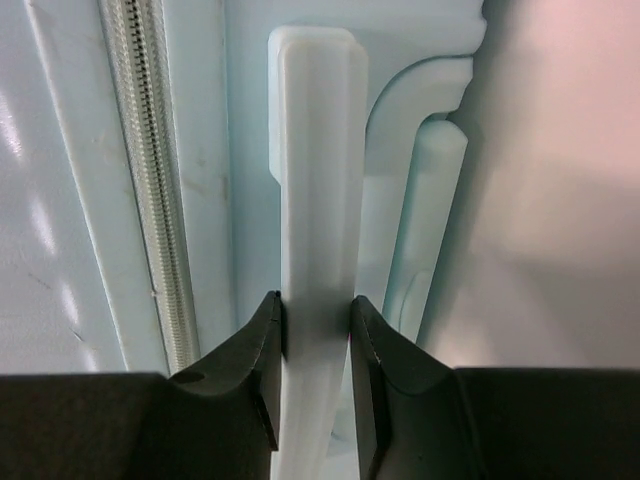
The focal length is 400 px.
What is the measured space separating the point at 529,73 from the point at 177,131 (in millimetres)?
126

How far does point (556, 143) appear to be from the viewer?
0.127 m

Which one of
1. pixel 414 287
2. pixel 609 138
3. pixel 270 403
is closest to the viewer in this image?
pixel 270 403

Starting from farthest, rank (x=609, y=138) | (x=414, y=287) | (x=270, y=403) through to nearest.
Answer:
(x=414, y=287), (x=609, y=138), (x=270, y=403)

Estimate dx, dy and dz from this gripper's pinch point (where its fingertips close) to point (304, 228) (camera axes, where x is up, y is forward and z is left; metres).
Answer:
(0.027, -0.025, 0.004)

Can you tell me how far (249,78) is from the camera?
135 mm

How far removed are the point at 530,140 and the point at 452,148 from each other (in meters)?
0.030

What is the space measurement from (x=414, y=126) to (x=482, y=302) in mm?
80

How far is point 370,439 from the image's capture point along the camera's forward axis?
0.283 ft

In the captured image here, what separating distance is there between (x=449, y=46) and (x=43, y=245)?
0.634ft

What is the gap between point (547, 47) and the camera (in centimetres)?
12.6

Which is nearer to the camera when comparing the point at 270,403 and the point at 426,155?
the point at 270,403

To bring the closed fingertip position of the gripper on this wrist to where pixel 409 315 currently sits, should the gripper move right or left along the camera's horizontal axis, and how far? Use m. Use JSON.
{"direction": "right", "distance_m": 0.045}

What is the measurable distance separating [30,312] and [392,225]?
18.6cm

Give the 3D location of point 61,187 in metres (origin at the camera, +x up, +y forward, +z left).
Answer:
(0.024, 0.165, 0.113)

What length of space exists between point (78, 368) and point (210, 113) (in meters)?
0.160

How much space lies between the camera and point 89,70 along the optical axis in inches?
5.35

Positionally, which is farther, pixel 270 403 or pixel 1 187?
pixel 1 187

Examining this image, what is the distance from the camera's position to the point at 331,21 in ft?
0.390

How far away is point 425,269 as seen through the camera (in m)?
0.191

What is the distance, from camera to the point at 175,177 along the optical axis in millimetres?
154

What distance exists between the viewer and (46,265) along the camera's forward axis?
18.5 cm

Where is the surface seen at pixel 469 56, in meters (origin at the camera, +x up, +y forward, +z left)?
(0.072, 0.149, -0.054)

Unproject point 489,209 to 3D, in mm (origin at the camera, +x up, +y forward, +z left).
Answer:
(15, 165, -68)

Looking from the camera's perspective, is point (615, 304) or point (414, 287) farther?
point (414, 287)

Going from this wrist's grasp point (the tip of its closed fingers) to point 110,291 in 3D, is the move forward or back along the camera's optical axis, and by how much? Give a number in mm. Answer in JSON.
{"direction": "forward", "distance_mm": 33}

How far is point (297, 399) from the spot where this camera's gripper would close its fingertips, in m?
0.039
